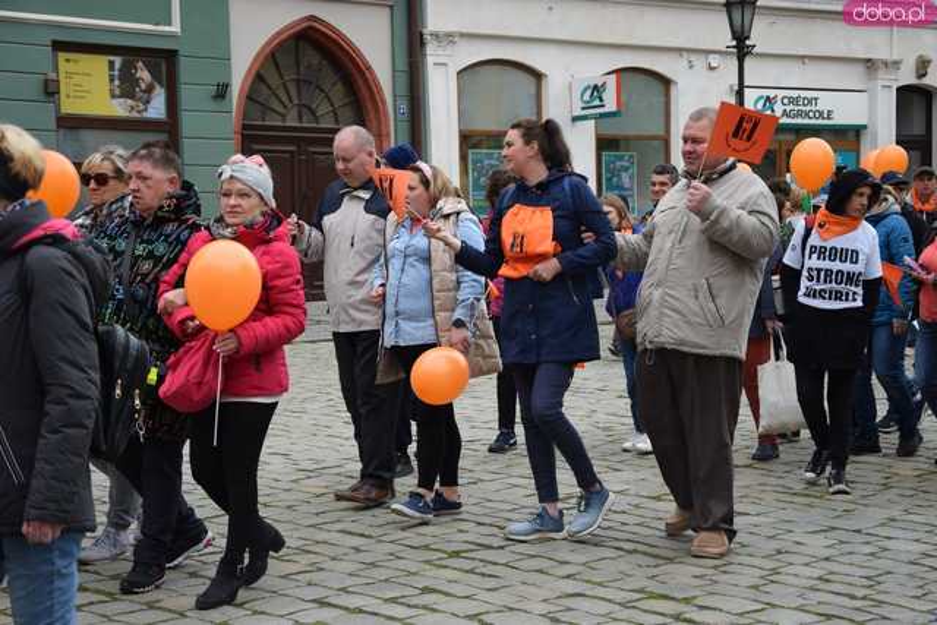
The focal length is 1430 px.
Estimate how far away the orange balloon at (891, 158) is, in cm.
1225.8
